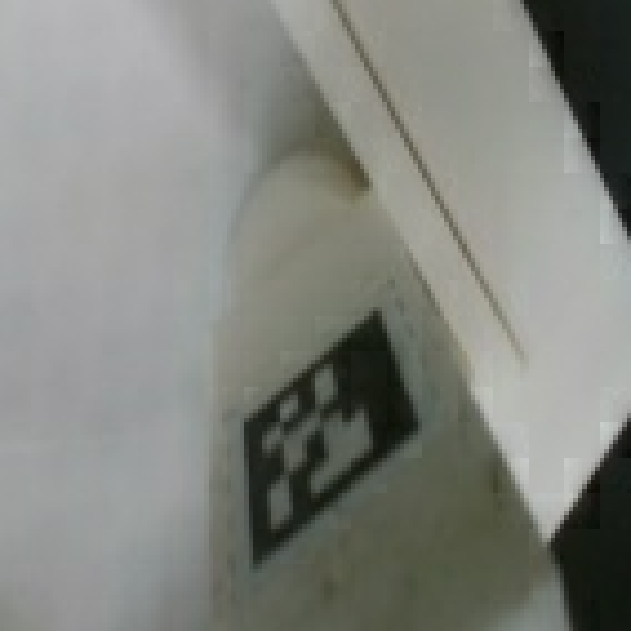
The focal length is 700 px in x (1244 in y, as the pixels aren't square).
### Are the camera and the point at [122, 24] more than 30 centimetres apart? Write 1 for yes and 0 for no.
0

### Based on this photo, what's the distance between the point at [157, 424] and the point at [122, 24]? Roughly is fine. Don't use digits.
Five centimetres.

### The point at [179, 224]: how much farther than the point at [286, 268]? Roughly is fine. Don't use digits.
Two centimetres.

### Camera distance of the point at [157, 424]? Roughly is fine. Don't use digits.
Fourteen centimetres.

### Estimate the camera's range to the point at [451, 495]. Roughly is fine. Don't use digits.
Seven centimetres.

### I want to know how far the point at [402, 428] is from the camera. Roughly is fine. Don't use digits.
Eight centimetres.

